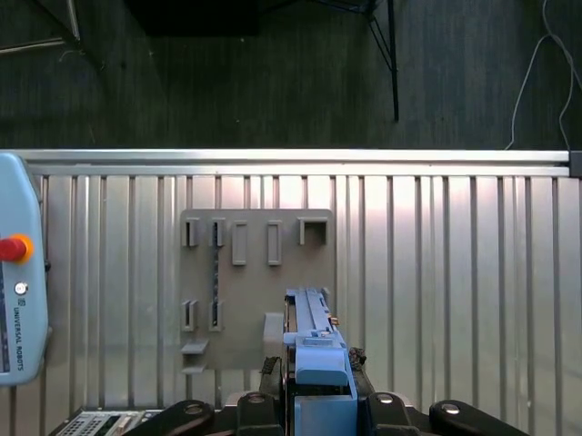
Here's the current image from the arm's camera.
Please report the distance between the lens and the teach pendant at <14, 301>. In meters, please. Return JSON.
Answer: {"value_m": 0.45}
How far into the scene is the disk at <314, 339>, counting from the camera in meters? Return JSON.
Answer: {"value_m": 0.14}
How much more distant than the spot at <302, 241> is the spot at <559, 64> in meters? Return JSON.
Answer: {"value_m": 0.91}
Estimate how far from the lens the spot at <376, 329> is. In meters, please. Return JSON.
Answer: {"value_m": 0.50}
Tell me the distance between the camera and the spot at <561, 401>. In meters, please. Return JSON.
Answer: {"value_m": 0.50}
